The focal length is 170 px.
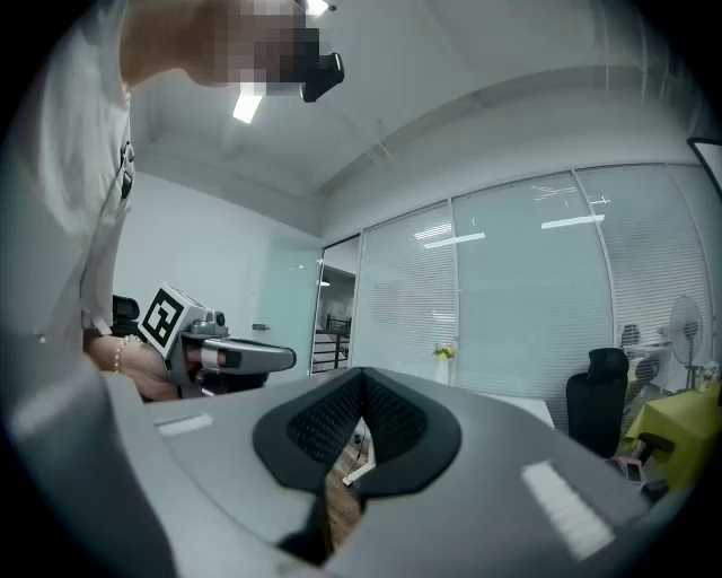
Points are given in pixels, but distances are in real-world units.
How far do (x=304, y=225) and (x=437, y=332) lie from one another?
2.560 metres

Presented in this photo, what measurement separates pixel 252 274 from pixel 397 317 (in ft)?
6.336

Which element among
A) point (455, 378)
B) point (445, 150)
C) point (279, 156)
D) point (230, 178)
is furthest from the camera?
point (279, 156)

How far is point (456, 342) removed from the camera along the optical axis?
1121mm

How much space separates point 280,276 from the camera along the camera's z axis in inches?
91.67

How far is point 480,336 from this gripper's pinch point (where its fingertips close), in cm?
127.5

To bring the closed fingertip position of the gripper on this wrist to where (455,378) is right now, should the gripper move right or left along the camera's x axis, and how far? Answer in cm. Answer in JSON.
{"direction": "right", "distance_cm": 68.3}

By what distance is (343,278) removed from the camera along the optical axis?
2.914 metres

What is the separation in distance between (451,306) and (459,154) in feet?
5.092

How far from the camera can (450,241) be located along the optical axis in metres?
1.339

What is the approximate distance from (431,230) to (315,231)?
6.744ft

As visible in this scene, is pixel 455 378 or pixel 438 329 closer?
pixel 455 378

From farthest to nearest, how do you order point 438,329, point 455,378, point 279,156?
point 279,156, point 438,329, point 455,378

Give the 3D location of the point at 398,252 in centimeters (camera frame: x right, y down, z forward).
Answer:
(37.7, -34.3, 171.8)

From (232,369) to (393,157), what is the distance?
270.8cm

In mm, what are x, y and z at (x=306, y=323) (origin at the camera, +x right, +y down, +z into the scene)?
(-860, 583, 2514)

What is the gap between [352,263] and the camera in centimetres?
254.0

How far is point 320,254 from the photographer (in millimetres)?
2844

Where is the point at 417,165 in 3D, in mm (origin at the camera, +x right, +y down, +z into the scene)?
(658, -1421, 1719)

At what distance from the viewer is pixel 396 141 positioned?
1930 millimetres

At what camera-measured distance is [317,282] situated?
107.83 inches

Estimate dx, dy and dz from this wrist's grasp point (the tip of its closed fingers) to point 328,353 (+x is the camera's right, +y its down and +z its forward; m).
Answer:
(-0.555, 1.100, 2.619)

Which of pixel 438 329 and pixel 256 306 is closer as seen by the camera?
pixel 438 329

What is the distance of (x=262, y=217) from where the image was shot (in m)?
2.210

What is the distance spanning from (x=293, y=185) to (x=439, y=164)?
2.341 metres

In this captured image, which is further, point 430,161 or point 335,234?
point 335,234

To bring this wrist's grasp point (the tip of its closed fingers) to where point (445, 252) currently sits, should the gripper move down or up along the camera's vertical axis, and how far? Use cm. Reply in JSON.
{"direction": "up", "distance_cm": 33.7}
